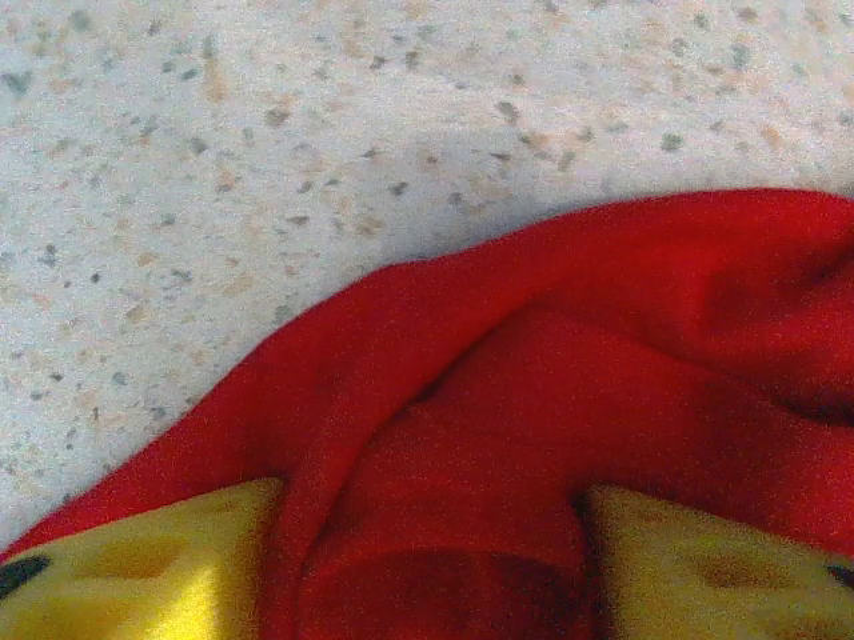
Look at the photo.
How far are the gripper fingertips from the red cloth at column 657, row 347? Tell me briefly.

Around 4.7 cm, I'd say.

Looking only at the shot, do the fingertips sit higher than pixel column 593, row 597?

Yes.

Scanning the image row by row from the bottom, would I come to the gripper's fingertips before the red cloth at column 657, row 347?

Yes.

